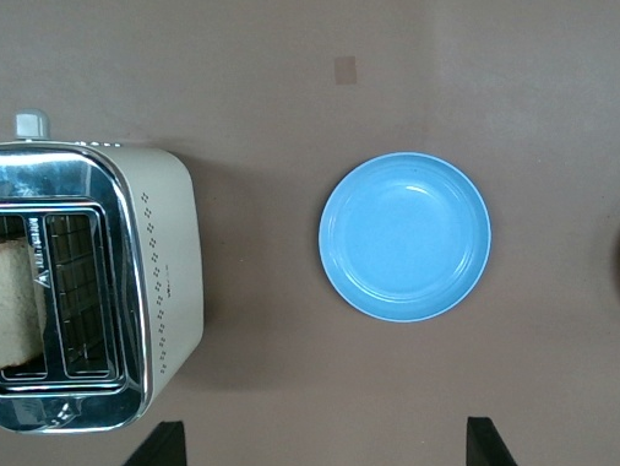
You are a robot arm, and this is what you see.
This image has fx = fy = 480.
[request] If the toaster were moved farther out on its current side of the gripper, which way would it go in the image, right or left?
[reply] left
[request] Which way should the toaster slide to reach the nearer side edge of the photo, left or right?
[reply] left
